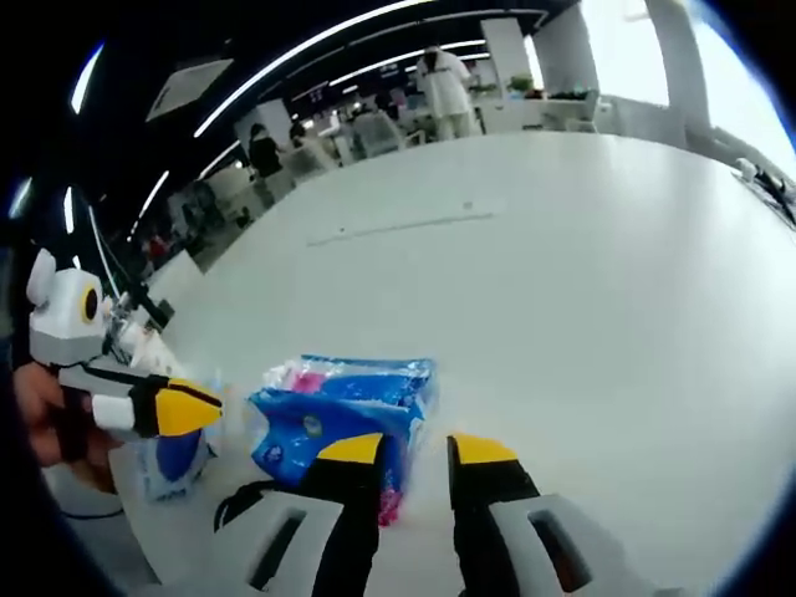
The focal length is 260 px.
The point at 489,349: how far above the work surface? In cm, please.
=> 0.0
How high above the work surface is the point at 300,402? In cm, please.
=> 3.4
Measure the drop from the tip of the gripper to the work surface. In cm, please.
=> 3.2
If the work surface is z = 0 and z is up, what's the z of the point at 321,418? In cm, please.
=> 2.6
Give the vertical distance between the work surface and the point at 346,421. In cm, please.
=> 2.9
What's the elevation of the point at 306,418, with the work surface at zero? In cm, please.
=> 2.4
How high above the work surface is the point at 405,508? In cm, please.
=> 0.0
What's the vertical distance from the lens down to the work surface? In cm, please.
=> 15.9
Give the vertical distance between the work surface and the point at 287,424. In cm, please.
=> 1.8
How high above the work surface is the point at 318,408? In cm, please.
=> 3.2
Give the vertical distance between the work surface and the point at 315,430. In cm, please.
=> 1.9
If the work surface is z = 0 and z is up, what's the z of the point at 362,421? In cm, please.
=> 3.5
